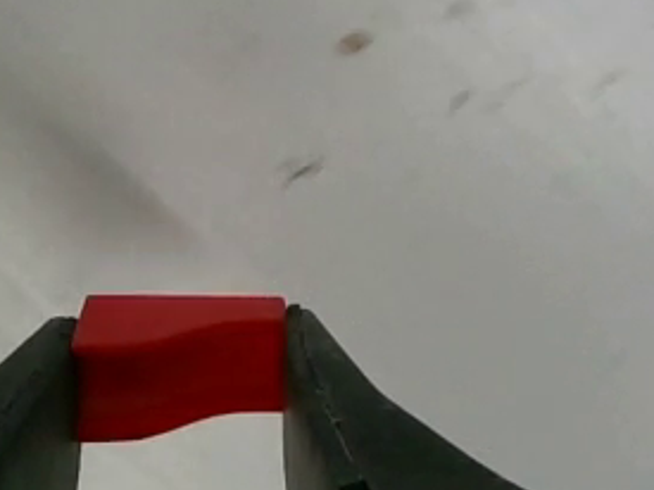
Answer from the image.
Please report the distance between the lens and the small red lego at (x=179, y=360). Measure in millimetres.
134
How far into the scene is pixel (x=105, y=15), counting from the camera (millimetres)?
174
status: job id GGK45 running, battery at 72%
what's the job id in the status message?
the job id is GGK45.
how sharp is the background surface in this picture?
pretty soft and blurry
What's the camera's distance to pixel (x=522, y=148) (millimetres)?
198
At what distance from the camera does pixel (x=186, y=146) appear (millimetres)?
185
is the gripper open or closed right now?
it's closed on something, holding it between its fingers.
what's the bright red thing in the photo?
a red block
